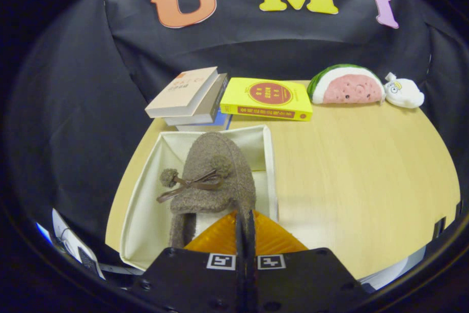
Give the horizontal direction the watermelon plush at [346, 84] has to move in to be centred in the image. Left.
to bring the yellow book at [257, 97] to the white storage box at [146, 224], closer to camera or farther from camera? Closer.
Compared to the watermelon plush, is the white storage box at [146, 224] more to the left or to the right in this photo? Left.
If the robot picked up the white storage box at [146, 224], which horizontal direction would it need to carry it to reach the yellow book? Right.
quick depth q: does the white storage box at [146, 224] need to go farther from the cam or closer to the cam to get to the watermelon plush? Farther.
With respect to the watermelon plush, does the white storage box at [146, 224] appear down or up in the frame? Down.
Which way in the image, up or down, should the robot move the yellow book to put it at the white storage box at [146, 224]? Down.
